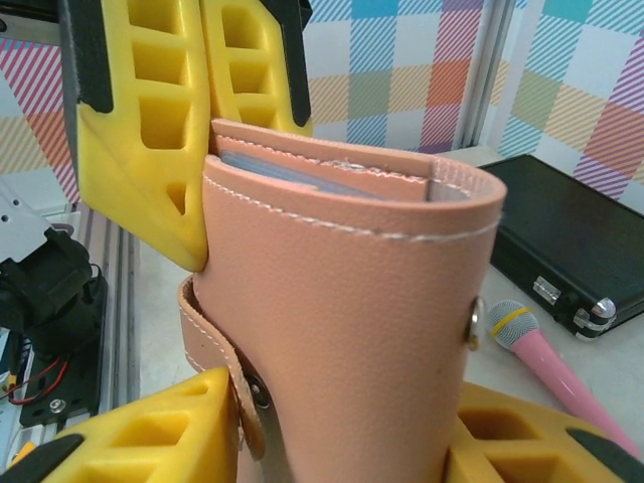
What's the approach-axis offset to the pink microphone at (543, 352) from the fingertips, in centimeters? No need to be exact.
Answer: 24 cm
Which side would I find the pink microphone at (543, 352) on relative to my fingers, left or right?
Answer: right
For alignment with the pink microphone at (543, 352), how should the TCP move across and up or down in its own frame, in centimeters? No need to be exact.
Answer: right 23 cm / down 21 cm
